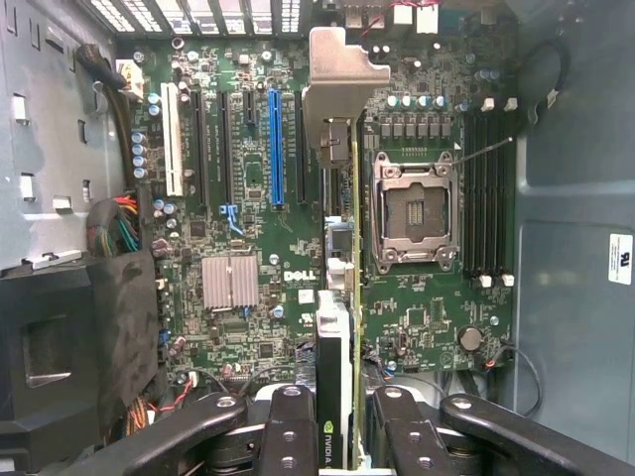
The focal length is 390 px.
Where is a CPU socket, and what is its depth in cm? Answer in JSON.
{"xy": [413, 195], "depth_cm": 33.1}
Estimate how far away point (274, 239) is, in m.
0.33
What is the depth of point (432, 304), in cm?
34.5
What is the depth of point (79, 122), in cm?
25.0
